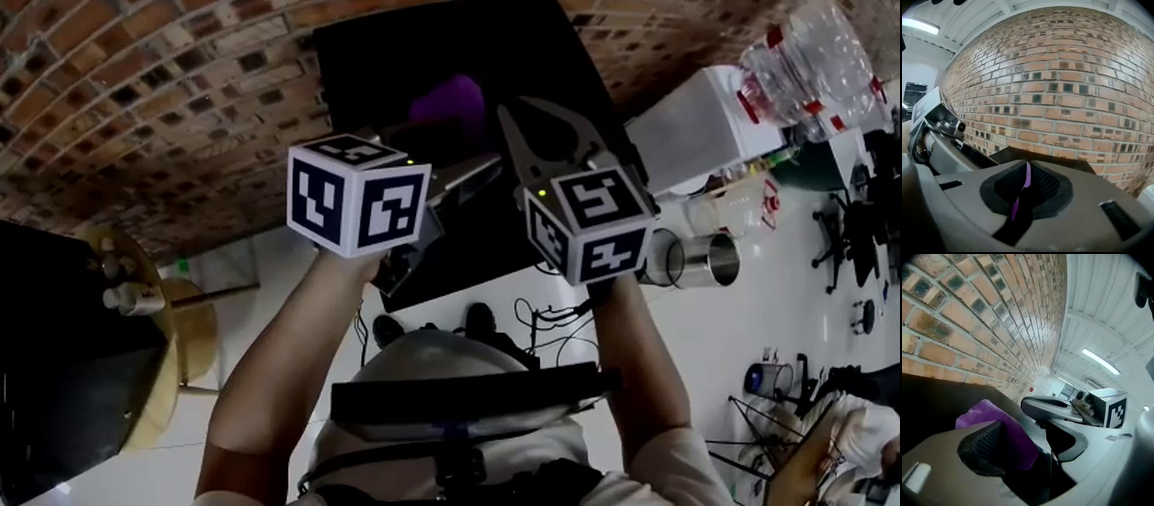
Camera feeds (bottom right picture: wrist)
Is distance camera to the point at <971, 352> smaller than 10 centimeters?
no
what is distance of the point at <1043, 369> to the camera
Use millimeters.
1706
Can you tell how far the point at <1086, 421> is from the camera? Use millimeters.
84
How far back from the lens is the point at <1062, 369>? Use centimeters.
379.0
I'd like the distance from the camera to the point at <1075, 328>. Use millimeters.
1529
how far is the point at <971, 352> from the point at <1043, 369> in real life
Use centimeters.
160.5
